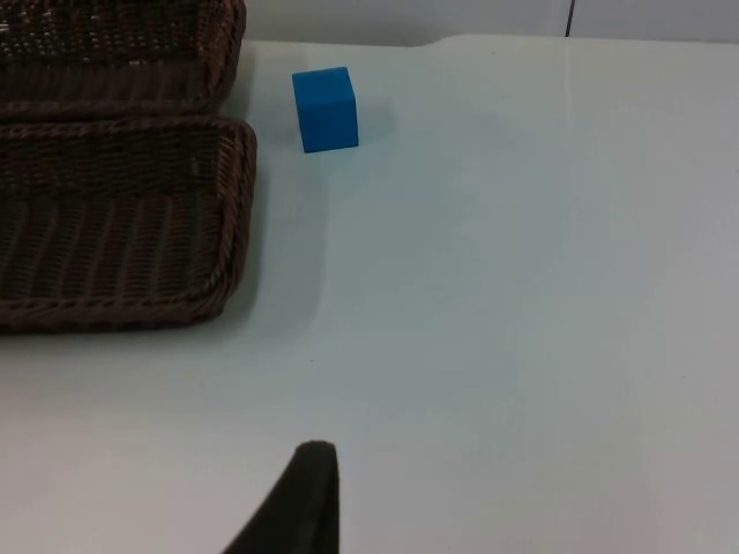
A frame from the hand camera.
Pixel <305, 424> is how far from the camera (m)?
0.441 metres
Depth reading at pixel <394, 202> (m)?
0.572 metres
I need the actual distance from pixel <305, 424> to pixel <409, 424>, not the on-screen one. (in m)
0.065 metres
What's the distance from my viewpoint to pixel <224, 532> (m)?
0.398 metres
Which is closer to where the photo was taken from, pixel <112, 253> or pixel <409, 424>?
pixel <409, 424>
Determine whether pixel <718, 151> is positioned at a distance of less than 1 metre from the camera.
yes
